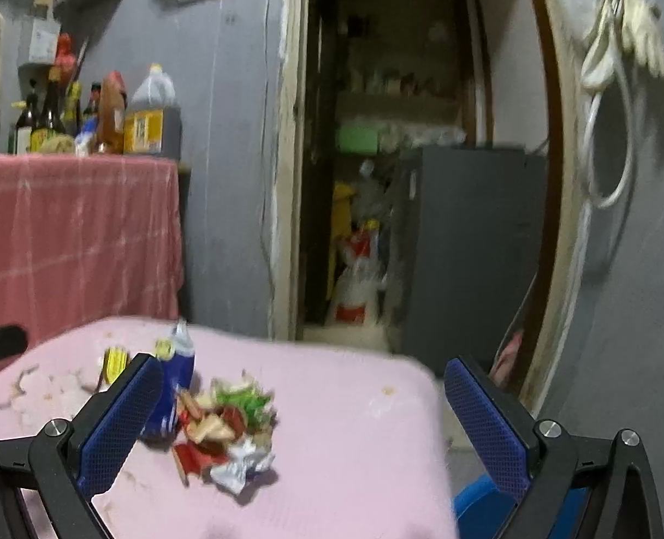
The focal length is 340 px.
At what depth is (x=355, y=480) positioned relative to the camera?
0.199 m

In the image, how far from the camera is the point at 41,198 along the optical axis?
11.95 inches

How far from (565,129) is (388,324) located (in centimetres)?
108.7

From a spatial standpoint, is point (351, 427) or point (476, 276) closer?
point (351, 427)

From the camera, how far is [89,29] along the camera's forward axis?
629 millimetres

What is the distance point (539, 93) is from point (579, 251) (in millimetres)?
751

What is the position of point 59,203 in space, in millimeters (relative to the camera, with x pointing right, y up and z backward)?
(-368, 88, -339)

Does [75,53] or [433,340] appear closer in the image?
[75,53]

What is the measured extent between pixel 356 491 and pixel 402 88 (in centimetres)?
206.0

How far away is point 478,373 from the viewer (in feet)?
0.314

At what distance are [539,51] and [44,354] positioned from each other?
1.636m

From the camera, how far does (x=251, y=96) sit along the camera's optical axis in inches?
26.36

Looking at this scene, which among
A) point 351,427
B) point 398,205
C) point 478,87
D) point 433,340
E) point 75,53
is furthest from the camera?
point 478,87

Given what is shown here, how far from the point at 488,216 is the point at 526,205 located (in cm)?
16.5

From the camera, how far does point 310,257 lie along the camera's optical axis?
1599 millimetres

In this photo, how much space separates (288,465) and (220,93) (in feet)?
2.457

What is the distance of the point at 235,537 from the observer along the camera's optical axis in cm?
14.0

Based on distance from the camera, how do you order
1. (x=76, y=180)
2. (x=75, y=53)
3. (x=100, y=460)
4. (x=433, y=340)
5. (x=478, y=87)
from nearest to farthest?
(x=100, y=460)
(x=76, y=180)
(x=75, y=53)
(x=433, y=340)
(x=478, y=87)

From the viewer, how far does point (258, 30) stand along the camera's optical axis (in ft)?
2.053

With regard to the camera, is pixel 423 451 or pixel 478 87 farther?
pixel 478 87

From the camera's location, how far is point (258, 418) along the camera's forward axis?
0.241m

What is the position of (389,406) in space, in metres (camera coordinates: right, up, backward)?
(0.054, -0.126, -0.289)

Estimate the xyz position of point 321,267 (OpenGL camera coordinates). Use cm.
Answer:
(-4.8, 1.2, -161.7)
